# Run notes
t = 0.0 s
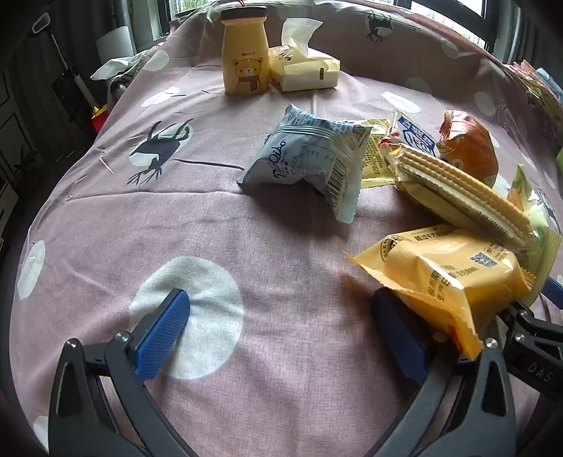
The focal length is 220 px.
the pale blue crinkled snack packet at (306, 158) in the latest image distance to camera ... 4.6 inches.
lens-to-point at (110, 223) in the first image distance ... 5.0 inches.
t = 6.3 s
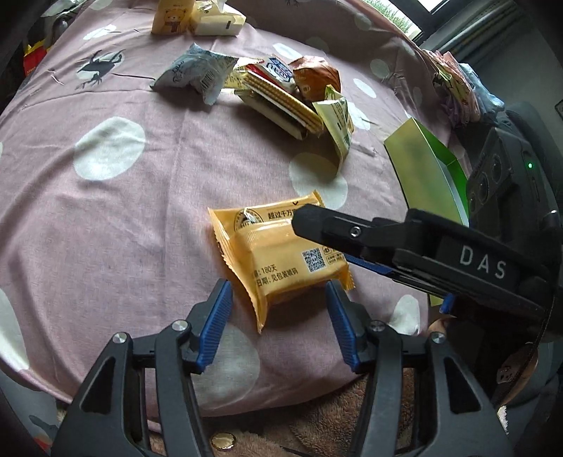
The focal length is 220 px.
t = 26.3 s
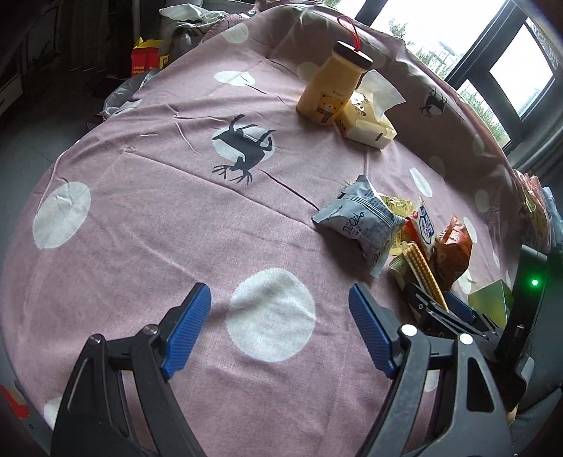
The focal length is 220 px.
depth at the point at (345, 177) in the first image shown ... 4.9 inches.
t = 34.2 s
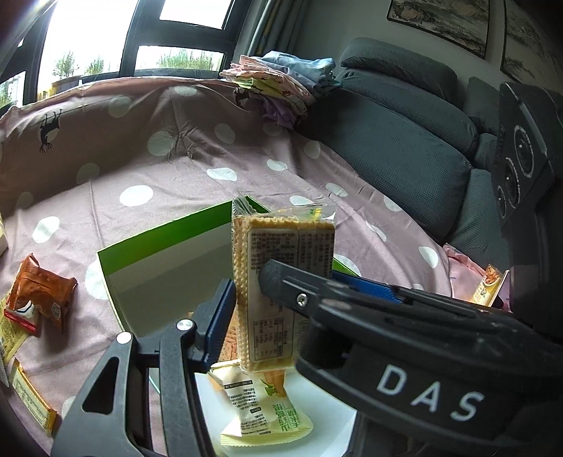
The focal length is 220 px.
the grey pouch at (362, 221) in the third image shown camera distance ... 7.2 inches.
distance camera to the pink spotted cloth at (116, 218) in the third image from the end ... 4.5 inches.
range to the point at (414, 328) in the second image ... 7.5 inches.
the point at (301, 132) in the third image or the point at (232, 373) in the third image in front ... The point at (232, 373) in the third image.
